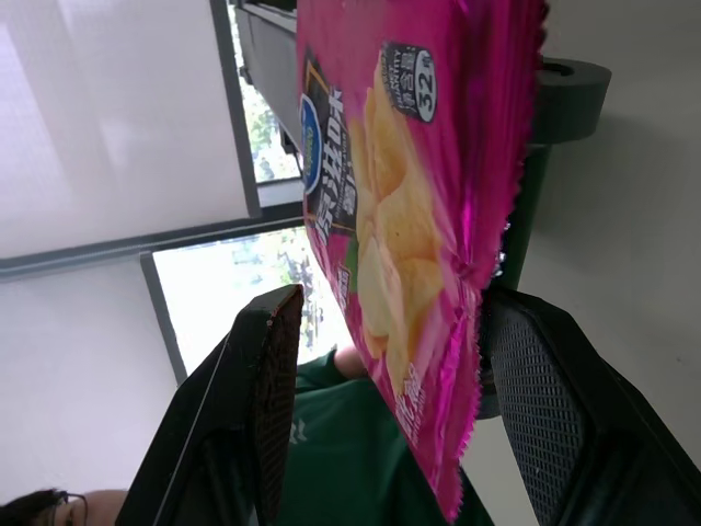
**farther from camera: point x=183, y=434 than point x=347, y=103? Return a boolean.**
False

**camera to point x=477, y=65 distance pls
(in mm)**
Roughly 66 millimeters from the viewpoint.

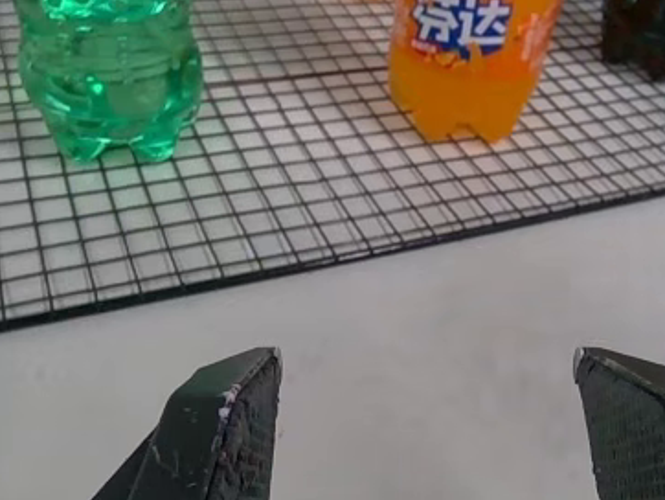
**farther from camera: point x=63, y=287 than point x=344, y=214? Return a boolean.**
False

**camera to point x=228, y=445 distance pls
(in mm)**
Roughly 73 millimeters from the viewpoint.

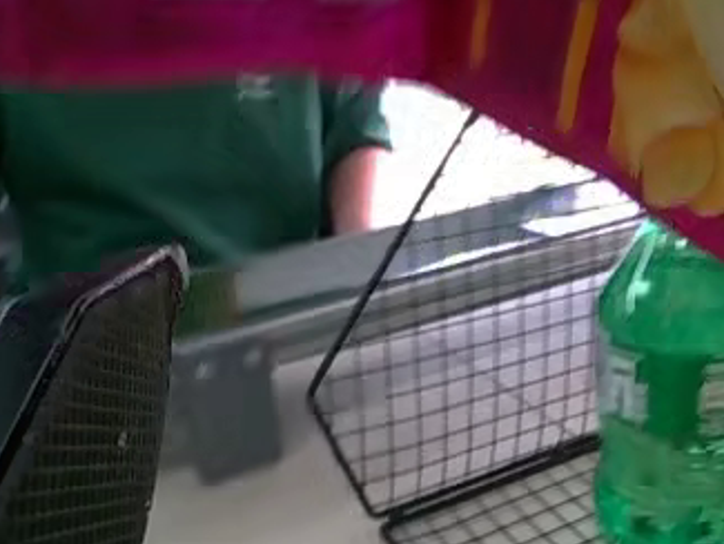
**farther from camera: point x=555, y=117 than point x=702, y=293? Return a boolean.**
False

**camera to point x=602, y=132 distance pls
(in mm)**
Roughly 122 millimeters from the viewpoint.

